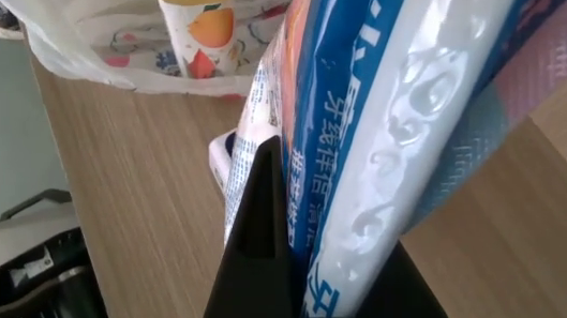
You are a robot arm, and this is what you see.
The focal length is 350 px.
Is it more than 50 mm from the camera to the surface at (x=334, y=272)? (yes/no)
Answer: Yes.
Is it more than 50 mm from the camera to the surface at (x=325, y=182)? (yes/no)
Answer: Yes.
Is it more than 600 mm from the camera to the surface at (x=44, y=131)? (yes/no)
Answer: Yes.
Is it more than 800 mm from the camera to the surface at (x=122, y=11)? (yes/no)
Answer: No.
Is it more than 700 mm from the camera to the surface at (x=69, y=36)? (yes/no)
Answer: No.
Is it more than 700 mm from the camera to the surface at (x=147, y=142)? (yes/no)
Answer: No.
